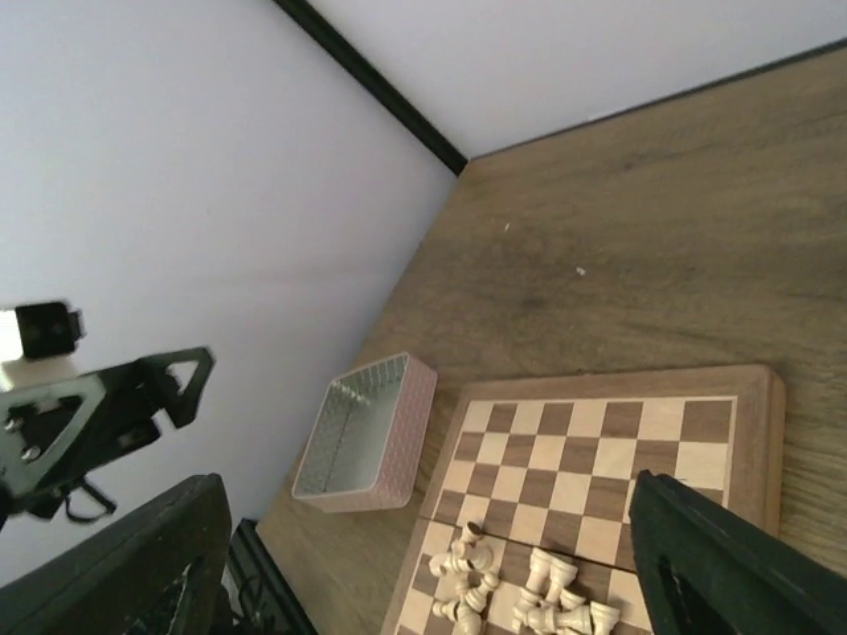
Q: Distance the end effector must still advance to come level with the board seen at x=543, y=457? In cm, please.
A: Around 26.5 centimetres to go.
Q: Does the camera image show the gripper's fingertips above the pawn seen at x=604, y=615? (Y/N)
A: Y.
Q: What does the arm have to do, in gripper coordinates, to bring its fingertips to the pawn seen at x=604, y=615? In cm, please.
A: Using the gripper's own axes, the move from the fingertips to the pawn seen at x=604, y=615 is 10.7 centimetres to the right, 22.3 centimetres down and 13.3 centimetres forward.
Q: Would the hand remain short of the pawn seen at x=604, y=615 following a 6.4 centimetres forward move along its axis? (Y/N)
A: Y
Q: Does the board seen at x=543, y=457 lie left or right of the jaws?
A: My answer: right.
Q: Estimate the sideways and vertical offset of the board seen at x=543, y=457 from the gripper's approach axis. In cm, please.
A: Shift 9.5 centimetres to the right and 21.2 centimetres down.
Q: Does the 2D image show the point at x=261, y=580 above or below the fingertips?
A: In the 2D image, the point at x=261, y=580 is below the fingertips.
